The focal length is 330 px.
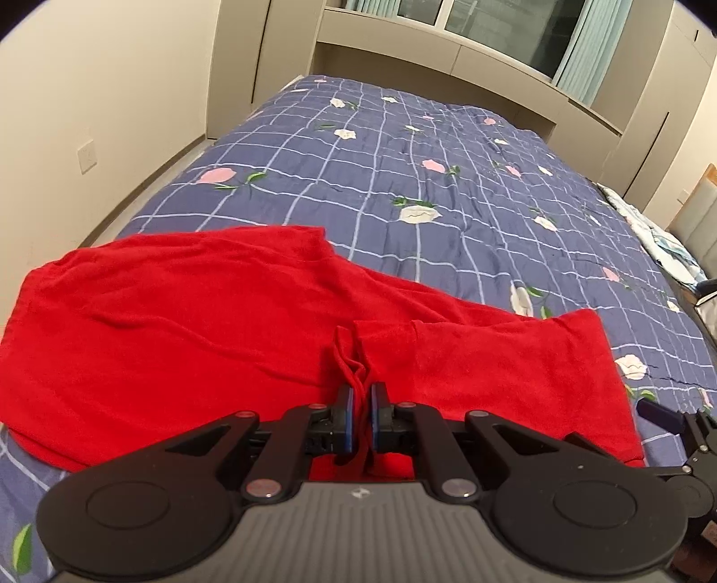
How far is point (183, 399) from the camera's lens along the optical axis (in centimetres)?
16.0

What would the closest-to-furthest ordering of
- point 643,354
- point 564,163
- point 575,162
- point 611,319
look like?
point 643,354
point 611,319
point 564,163
point 575,162

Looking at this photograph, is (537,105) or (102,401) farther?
(537,105)

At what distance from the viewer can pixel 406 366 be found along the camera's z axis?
18.7 cm

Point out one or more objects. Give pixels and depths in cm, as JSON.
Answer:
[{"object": "bed", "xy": [448, 189], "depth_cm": 46.0}]

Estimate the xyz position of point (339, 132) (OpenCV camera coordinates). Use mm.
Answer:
(-38, -312, 525)

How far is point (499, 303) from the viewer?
0.982ft

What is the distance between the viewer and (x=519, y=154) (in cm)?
79.9

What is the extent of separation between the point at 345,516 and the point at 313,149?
484mm

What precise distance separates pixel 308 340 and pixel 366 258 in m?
0.12

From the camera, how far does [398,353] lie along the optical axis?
0.19m

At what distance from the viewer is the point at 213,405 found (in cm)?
16.5

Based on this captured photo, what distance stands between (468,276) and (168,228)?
0.29 m

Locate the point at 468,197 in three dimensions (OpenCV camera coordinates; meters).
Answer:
(0.160, -0.171, 0.465)

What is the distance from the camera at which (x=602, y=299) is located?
378mm

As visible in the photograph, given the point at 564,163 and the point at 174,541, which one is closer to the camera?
the point at 174,541

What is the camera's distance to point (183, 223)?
26.5 centimetres

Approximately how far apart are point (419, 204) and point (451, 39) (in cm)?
146.5
